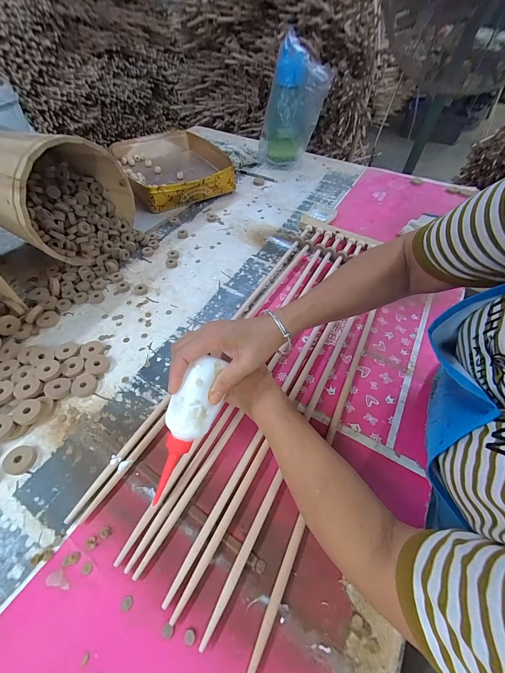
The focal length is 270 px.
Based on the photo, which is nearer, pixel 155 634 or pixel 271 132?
pixel 155 634

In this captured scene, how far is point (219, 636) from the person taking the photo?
0.27m

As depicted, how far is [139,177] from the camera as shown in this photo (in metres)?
0.79

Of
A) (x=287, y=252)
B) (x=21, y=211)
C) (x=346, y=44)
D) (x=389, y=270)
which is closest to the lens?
(x=389, y=270)

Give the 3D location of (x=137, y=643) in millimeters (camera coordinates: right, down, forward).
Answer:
(-110, 292, 260)

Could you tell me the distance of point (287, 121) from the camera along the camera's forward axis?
79.2cm

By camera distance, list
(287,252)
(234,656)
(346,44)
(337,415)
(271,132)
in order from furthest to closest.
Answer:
1. (346,44)
2. (271,132)
3. (287,252)
4. (337,415)
5. (234,656)

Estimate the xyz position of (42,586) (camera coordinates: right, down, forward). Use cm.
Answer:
(-21.8, 26.0, 28.3)

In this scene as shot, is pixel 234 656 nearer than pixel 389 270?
Yes

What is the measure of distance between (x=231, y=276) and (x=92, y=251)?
12.13 inches

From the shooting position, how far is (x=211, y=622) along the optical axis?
26.8 centimetres

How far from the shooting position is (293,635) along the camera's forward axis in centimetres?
26.5

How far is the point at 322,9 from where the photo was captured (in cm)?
103.4

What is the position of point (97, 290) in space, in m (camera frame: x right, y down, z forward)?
(-0.319, -0.095, 0.560)

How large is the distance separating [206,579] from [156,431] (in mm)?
179

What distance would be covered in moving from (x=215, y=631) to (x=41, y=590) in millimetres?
184

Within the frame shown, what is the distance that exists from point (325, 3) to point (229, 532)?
65.62 inches

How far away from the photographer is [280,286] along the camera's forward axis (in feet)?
1.89

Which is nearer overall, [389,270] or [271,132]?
[389,270]

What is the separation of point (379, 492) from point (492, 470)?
0.584 feet

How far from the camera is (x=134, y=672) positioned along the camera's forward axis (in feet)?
0.82

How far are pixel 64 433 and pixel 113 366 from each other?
0.12 m

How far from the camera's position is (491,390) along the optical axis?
241mm
